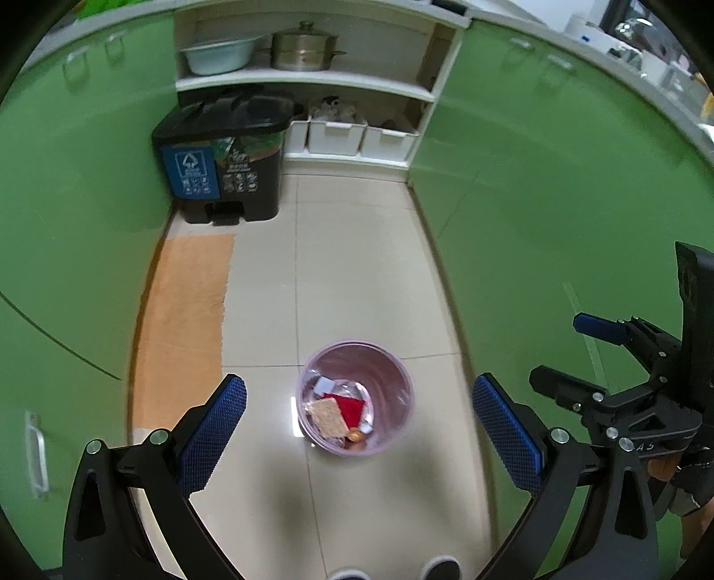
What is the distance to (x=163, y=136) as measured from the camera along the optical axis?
0.487 meters

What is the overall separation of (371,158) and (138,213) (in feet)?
2.891

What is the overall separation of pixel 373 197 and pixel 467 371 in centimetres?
72.5

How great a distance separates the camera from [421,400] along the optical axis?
677 mm

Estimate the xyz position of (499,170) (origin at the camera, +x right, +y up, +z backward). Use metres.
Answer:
(0.337, 0.321, -0.551)

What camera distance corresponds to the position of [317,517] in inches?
19.02

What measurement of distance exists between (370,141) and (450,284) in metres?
0.632

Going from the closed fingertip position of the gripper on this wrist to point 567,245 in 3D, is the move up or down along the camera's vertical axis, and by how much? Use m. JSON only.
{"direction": "up", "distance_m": 0.138}

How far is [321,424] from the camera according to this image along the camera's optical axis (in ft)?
1.772

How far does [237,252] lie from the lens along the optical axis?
31.01 inches

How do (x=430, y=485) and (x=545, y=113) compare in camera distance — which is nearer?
(x=545, y=113)

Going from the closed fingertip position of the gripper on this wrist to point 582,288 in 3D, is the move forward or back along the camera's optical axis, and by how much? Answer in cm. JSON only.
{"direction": "forward", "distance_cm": 23.1}

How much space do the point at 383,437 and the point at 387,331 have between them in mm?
323

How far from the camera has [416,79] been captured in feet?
2.886

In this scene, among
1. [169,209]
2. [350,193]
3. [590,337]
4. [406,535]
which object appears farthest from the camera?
[350,193]

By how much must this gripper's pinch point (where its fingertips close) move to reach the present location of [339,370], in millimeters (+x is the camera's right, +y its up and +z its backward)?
(-45, -114, -450)

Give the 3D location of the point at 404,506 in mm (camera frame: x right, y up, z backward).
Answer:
(106, -498, -527)

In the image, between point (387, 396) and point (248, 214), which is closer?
point (387, 396)

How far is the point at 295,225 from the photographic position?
882mm

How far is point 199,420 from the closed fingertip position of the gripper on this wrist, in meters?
0.078

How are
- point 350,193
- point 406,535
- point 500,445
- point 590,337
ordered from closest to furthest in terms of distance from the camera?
1. point 500,445
2. point 590,337
3. point 406,535
4. point 350,193

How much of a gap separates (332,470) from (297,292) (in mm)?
479

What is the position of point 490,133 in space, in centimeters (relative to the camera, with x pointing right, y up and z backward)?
(33.5, 43.5, -55.1)

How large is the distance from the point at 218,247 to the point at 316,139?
54.2 cm

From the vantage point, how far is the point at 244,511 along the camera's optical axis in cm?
45.3

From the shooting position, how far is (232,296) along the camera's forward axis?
0.713 m

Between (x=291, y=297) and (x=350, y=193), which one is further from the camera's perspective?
(x=350, y=193)
